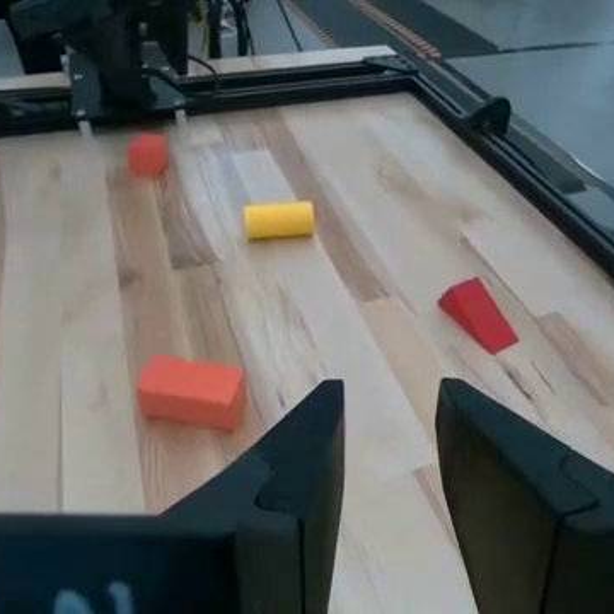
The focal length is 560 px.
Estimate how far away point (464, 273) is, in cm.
47.8
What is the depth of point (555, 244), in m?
0.512
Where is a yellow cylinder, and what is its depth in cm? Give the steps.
Position in the image: (277, 220)
Opposite edges: (244, 222), (312, 217)
Size in pixels = √((312 − 244)² + (222 − 217)²) = 68 px
Real size ≈ 6.0 cm
Distance = focal length × real size / size in pixels = 560 × 6.0 / 68 = 49.4 cm
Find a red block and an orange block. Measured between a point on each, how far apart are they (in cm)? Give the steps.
Red block: pixel (466, 304), depth ≈ 42.3 cm
Orange block: pixel (190, 391), depth ≈ 33.7 cm
Gap across the image ≈ 19.6 cm
Depth gap = 42.3 − 33.7 = 8.6 cm
Total distance = √(gap across the image² + depth gap²) = √(19.6² + 8.6²) = 21.4 cm
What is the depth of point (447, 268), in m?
0.480
